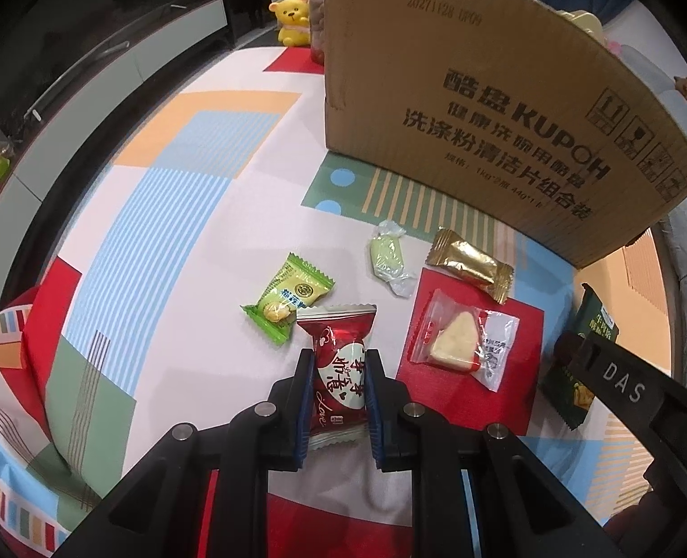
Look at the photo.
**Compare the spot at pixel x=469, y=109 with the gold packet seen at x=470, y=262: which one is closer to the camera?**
the spot at pixel x=469, y=109

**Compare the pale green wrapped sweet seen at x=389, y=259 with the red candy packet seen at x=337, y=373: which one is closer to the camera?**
the red candy packet

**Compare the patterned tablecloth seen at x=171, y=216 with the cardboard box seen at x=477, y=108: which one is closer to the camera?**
the cardboard box

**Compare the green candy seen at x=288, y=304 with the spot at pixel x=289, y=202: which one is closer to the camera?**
the green candy seen at x=288, y=304

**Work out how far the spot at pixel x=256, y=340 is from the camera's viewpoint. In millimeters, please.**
144 millimeters

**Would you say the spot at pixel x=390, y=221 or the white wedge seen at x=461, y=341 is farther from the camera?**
the spot at pixel x=390, y=221

